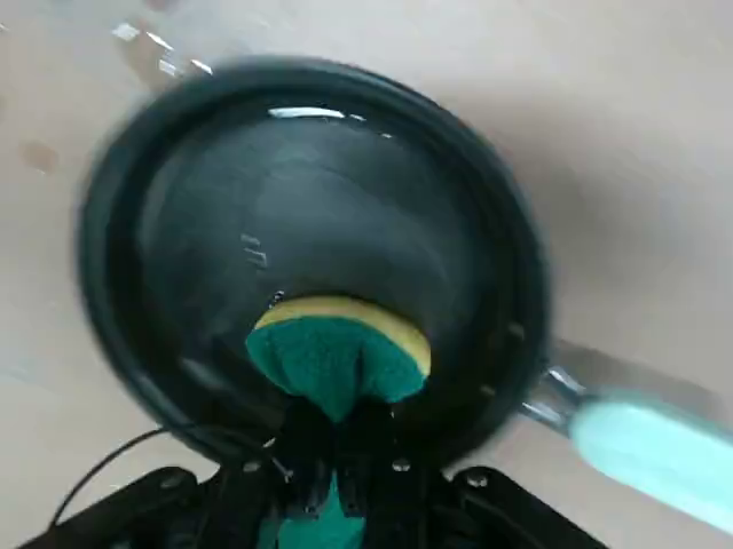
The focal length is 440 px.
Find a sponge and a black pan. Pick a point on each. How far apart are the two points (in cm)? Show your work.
Sponge: at (335, 351), depth ≈ 13.9 cm
Black pan: at (278, 177), depth ≈ 15.6 cm
Gap in the image plane ≈ 6.2 cm
Depth gap = 15.6 − 13.9 = 1.7 cm
Straight-line distance = √(gap in the image plane² + depth gap²) = √(6.2² + 1.7²) = 6.4 cm
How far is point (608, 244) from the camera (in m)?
0.153
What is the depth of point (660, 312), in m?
0.160
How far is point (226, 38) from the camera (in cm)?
14.5
